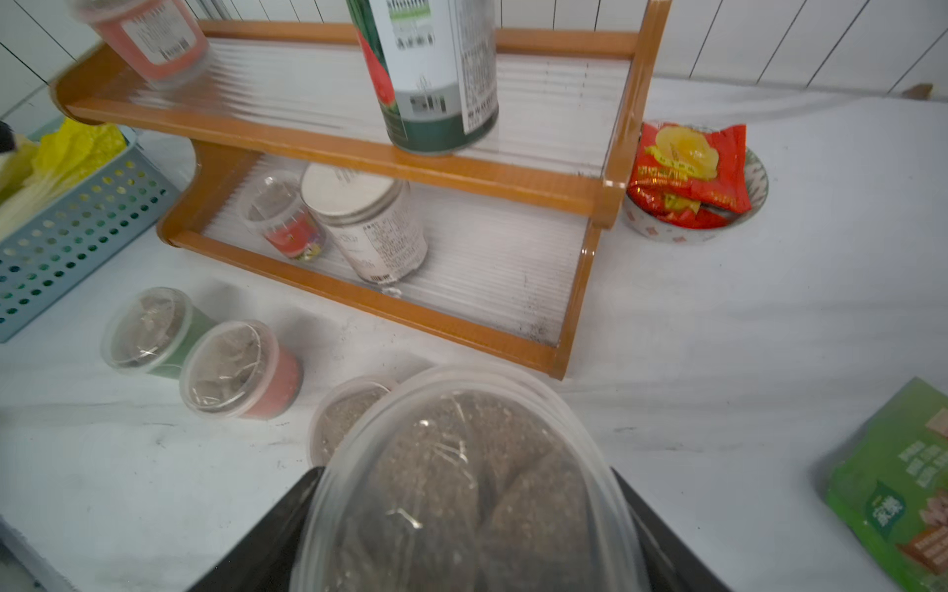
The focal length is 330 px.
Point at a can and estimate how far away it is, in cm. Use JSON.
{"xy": [426, 42], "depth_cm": 15.4}
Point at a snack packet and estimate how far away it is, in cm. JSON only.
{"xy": [689, 163], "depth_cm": 29.8}
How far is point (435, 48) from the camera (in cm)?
15.6
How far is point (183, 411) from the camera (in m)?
0.331
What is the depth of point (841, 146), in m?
0.356
